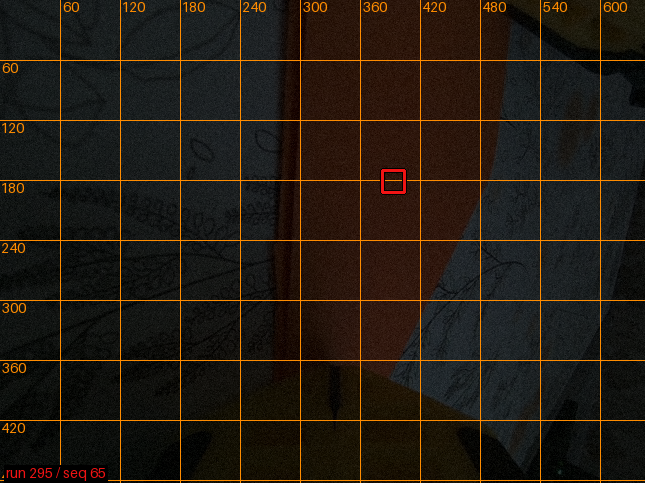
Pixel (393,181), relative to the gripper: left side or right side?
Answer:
right
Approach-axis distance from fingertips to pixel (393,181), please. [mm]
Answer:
24
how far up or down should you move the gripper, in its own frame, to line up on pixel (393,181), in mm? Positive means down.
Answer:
-43
